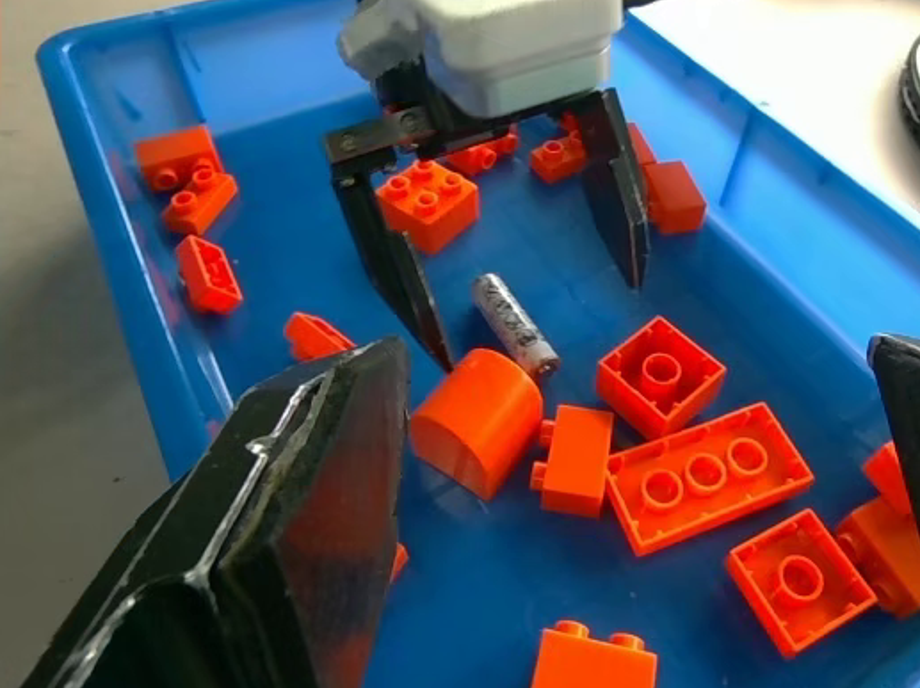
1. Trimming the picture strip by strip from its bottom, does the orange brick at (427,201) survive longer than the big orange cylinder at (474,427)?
Yes.
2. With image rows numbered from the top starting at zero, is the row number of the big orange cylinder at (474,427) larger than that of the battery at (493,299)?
Yes.
